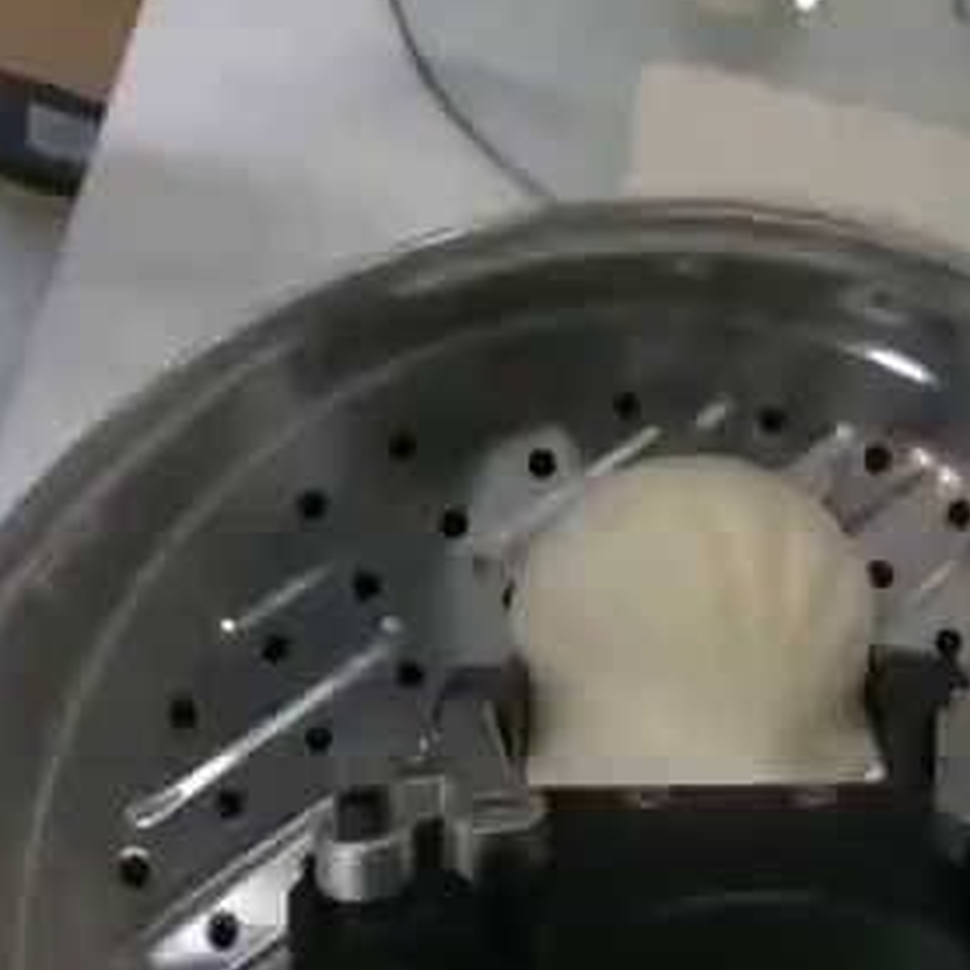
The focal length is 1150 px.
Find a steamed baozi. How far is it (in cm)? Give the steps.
Pixel: (684, 625)
Endpoints: (513, 625), (873, 617)
Size in the image = √((873 − 513)² + (625 − 617)²) = 360 px
True size ≈ 6.2 cm
Depth = focal length × true size / size in the image = 1150 × 6.2 / 360 = 19.8 cm
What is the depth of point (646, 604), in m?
0.186
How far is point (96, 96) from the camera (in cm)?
112.3
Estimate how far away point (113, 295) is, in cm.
41.9
